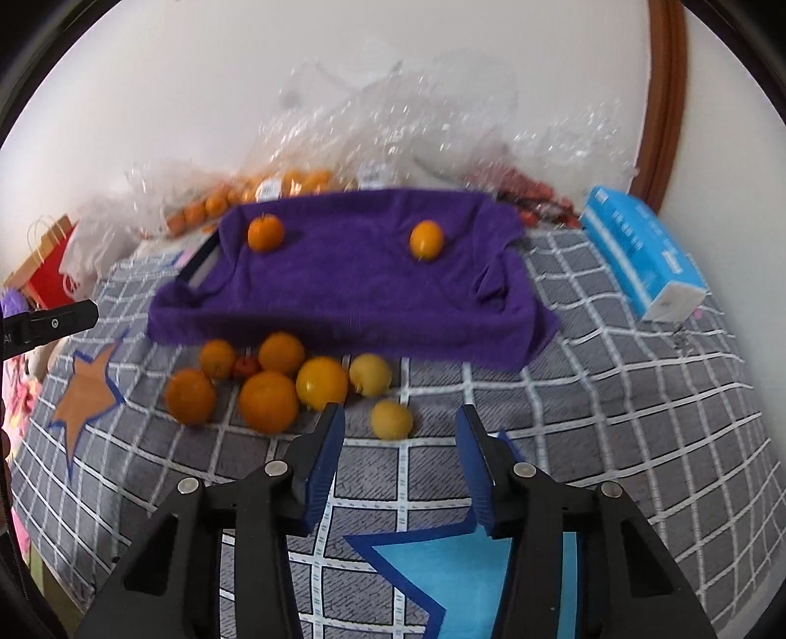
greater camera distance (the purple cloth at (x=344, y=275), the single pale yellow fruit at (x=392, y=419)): purple cloth
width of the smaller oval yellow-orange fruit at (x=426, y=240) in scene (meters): 0.032
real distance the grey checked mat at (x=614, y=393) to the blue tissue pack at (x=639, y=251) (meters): 0.143
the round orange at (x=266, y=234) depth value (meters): 0.289
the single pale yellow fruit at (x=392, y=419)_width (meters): 0.025
